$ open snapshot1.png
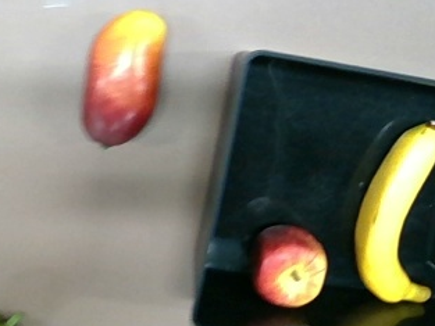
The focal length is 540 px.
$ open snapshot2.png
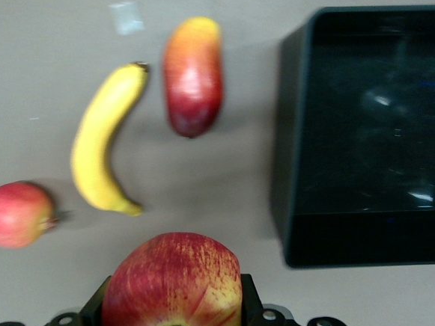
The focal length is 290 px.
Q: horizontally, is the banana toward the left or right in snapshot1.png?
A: right
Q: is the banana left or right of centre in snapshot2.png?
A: left
